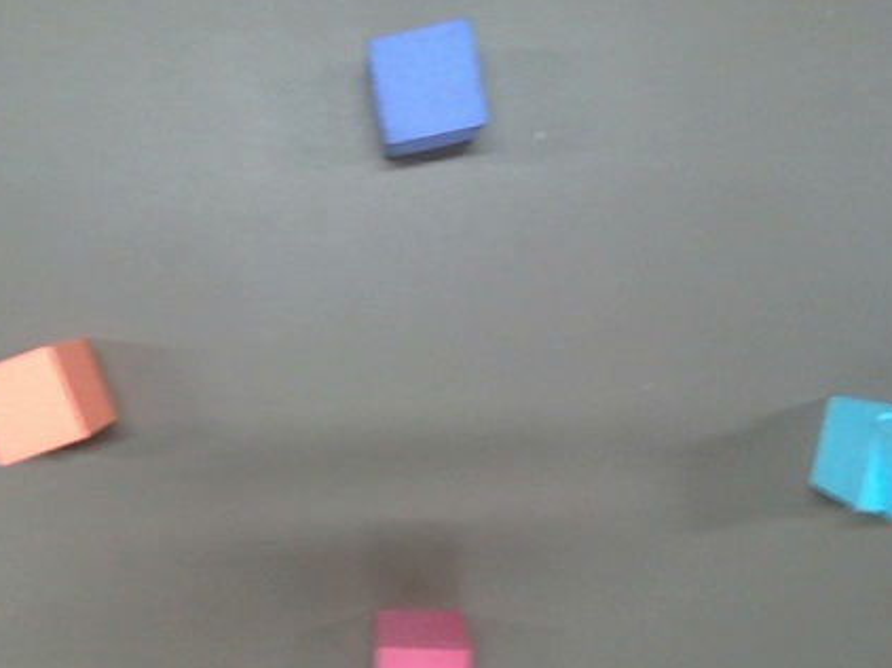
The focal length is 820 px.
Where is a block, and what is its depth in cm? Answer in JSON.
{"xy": [425, 70], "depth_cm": 45.4}
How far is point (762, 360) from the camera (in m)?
0.544
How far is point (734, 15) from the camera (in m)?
0.503
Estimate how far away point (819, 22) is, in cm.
50.3
